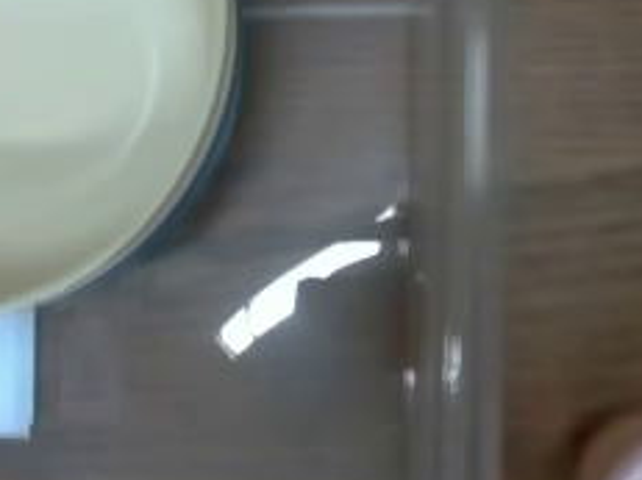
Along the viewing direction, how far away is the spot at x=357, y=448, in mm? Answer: ~333 millimetres
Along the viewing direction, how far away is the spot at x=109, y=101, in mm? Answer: ~312 millimetres
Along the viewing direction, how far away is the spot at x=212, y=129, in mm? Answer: ~245 millimetres
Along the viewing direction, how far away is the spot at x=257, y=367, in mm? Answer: ~336 millimetres
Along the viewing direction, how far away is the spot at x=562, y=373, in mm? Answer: ~326 millimetres
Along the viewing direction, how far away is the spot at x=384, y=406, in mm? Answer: ~332 millimetres
